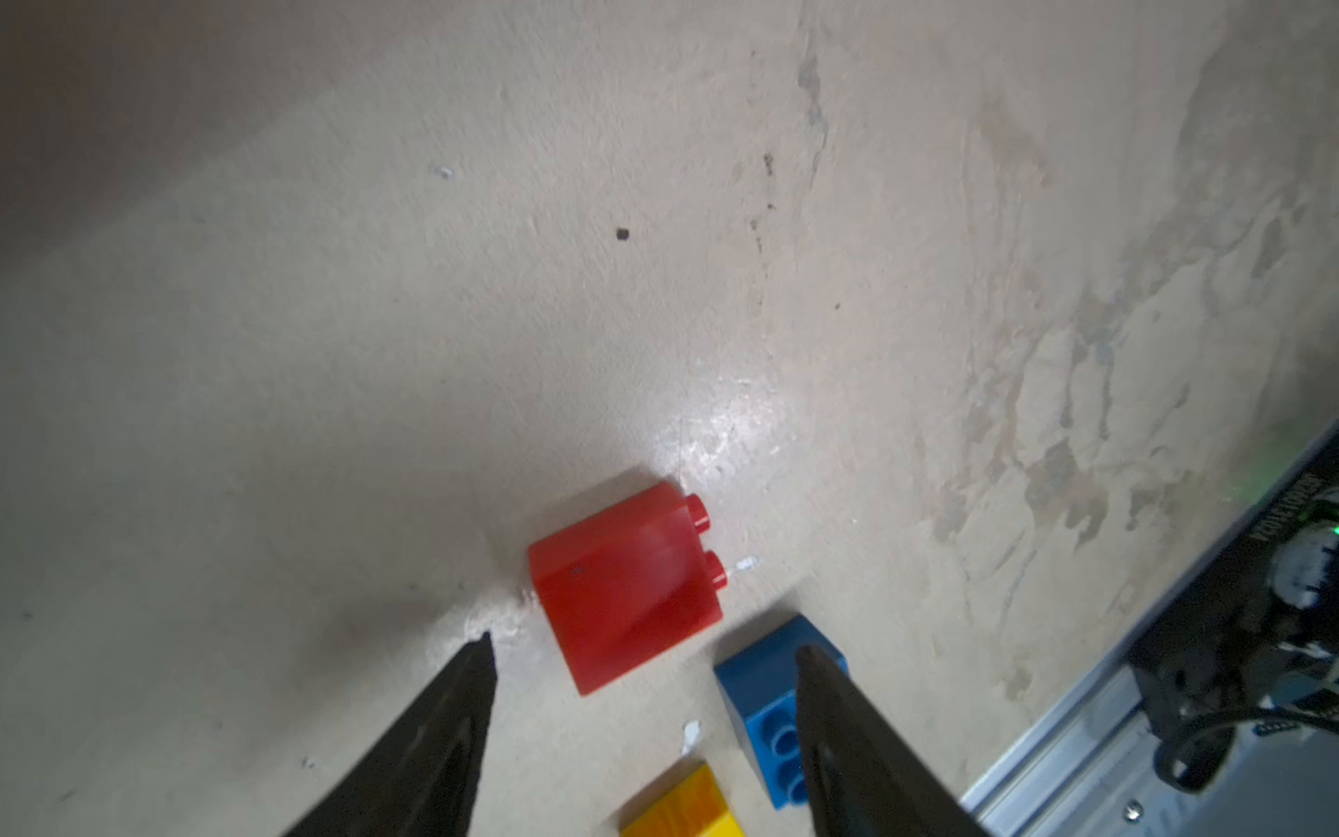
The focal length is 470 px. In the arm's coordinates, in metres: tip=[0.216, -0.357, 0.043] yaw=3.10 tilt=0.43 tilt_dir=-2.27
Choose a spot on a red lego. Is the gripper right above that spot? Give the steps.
Red lego: pixel (627, 586)
Spot straight below the gripper: (627, 638)
Gap right in the image ≈ 0.000 m
Gap up in the image ≈ 0.012 m
Image right, in the arm's axes = (cos(yaw), sin(yaw)) = (cos(3.10), sin(3.10)) = (-0.999, 0.042)
Image up, in the arm's axes = (-sin(yaw), cos(yaw)) = (-0.042, -0.999)
Move = gap right × image right + gap up × image up = 0.000 × (-0.999, 0.042) + 0.012 × (-0.042, -0.999) = (-0.001, -0.012) m
New position = tip + move = (0.216, -0.357) + (-0.001, -0.012) = (0.215, -0.369) m
Distance to move = √((-0.001)² + (-0.012)²) = 0.012 m
Lined up (within 0.02 m)? 0.012 < 0.02, so yes
